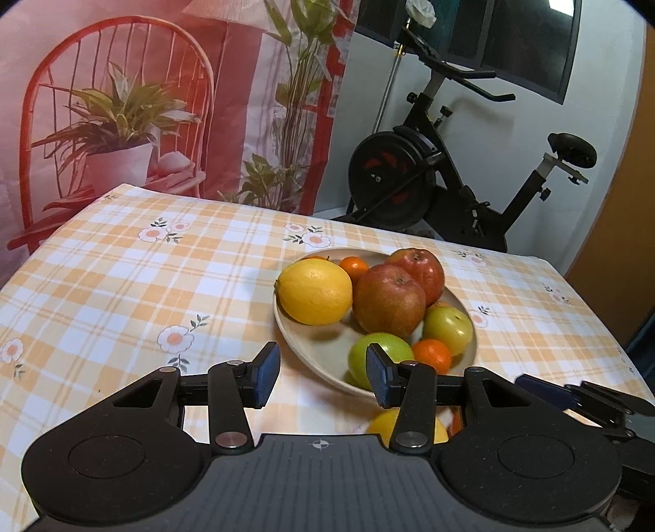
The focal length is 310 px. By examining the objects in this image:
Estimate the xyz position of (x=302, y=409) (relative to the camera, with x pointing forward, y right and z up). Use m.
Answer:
(0.205, -0.013, -0.095)

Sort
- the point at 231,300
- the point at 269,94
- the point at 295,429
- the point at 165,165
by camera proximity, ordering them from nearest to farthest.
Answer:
the point at 295,429
the point at 231,300
the point at 165,165
the point at 269,94

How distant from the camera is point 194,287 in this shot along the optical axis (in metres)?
0.28

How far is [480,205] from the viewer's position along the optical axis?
3.064 feet

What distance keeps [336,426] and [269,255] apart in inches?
8.44

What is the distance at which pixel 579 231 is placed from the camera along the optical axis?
3.240 ft

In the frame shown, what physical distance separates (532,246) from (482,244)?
331mm

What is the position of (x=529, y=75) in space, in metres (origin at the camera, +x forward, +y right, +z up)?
(0.978, 1.023, 0.986)

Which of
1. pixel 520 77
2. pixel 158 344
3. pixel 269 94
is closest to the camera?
pixel 158 344

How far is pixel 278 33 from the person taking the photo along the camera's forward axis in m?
0.56

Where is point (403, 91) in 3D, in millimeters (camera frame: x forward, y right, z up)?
(1402, 454, 1010)

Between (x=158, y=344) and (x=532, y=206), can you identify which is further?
(x=532, y=206)

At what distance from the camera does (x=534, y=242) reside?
1.17 metres

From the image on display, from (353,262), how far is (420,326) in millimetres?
94

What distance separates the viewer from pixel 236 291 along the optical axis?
0.29m

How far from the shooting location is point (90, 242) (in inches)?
11.78

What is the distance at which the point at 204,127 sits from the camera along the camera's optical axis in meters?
0.57

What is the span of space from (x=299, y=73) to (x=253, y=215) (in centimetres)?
53.6

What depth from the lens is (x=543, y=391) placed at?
0.601 feet

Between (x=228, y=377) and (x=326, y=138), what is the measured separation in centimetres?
99.4

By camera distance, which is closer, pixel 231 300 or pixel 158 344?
pixel 158 344

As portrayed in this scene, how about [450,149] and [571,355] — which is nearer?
[571,355]

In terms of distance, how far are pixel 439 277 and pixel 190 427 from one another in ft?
0.85
